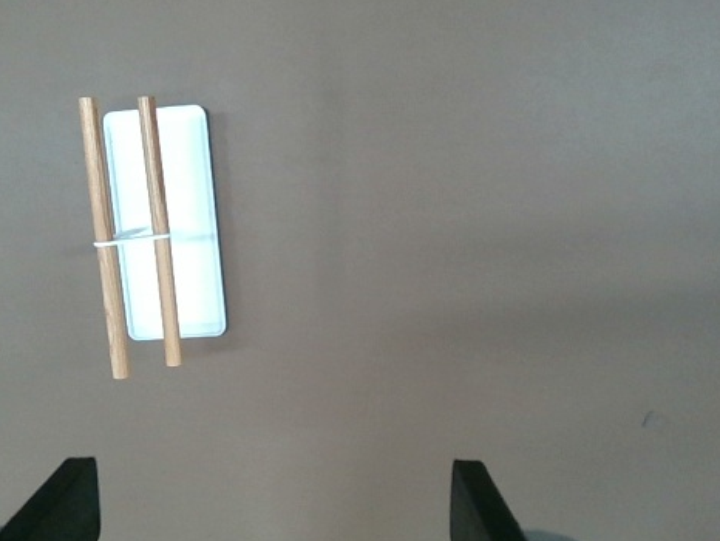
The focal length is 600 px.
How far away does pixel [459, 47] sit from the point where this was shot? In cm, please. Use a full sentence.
Measured from the camera, pixel [459, 47] is 60.8 cm away.
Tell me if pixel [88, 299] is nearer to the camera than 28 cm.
no
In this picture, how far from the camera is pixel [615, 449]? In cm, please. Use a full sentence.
Seen from the camera, pixel [615, 449] lies at a depth of 67.5 cm.
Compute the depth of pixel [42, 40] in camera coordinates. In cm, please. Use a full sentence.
The range from the camera to pixel [42, 40] is 58.8 cm.
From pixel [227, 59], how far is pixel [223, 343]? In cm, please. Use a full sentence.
From pixel [227, 59] to pixel [223, 343] it is 29.7 cm.
